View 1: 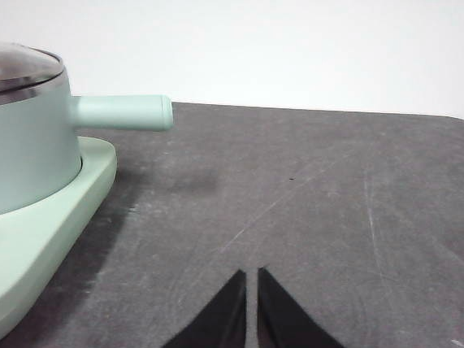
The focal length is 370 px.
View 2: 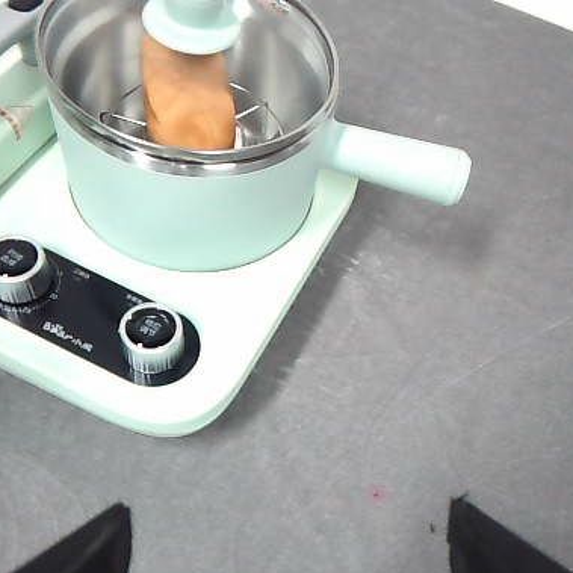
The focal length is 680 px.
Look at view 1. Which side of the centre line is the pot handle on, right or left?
left
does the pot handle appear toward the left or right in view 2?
right
